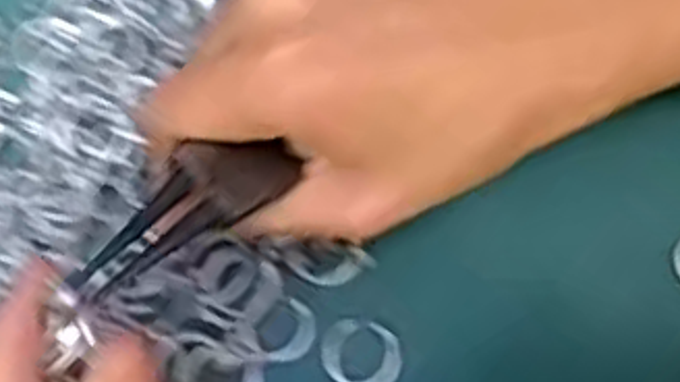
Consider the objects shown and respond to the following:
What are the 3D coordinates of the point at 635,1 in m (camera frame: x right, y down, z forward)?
(0.076, -0.049, 0.316)

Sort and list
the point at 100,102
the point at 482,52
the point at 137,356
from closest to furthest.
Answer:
the point at 137,356, the point at 482,52, the point at 100,102

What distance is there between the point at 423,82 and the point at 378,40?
0.016 m

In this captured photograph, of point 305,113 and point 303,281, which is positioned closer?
point 305,113

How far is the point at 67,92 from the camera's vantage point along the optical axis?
1.238ft

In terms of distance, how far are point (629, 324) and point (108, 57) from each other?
0.185 metres

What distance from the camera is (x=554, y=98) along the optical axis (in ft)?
1.007

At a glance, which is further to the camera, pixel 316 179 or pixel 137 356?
pixel 316 179

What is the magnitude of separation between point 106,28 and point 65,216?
0.061 m

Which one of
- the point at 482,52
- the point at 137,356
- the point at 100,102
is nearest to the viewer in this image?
the point at 137,356

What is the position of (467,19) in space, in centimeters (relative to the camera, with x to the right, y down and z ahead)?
(3.1, -4.2, 30.3)

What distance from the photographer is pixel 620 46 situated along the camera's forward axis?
12.35 inches

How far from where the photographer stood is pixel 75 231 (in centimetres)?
37.4

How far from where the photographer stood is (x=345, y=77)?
284mm

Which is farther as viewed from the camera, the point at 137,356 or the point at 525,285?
the point at 525,285

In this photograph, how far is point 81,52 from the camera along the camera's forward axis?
1.257 feet

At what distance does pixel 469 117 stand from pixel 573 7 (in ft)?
0.136

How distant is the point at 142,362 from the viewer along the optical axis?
26.9cm

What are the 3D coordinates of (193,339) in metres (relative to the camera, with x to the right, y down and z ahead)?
(-0.044, 0.045, 0.371)

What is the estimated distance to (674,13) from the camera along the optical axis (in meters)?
0.317

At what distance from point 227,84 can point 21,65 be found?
122 mm

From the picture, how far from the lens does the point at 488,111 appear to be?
0.302 meters

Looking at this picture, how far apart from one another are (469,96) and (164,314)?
0.424 ft
